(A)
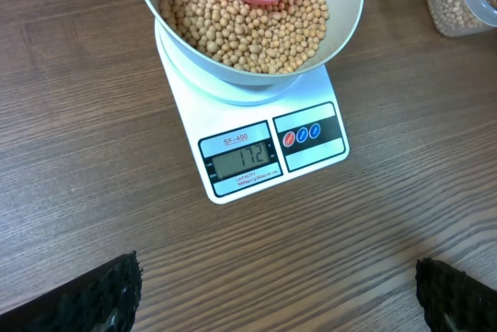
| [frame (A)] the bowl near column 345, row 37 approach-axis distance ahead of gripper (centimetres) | 18 |
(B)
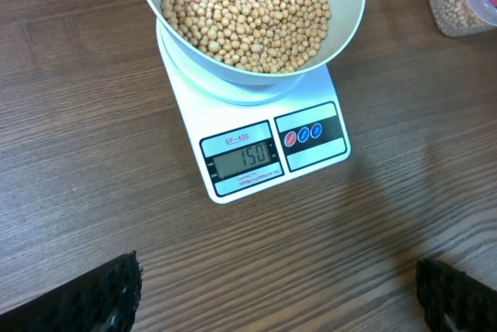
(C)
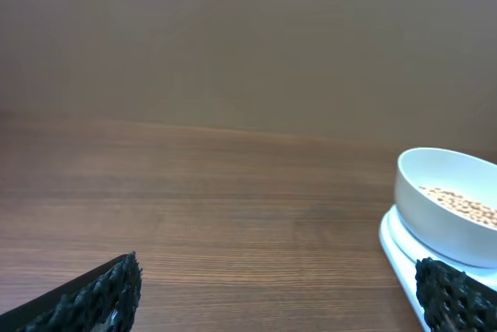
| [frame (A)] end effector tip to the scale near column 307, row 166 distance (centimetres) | 21 |
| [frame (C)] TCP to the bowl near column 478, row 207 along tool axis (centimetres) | 24 |
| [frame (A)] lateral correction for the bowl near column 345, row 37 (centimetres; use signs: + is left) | -5 |
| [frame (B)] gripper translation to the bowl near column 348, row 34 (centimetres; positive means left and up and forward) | (-5, 6, 18) |
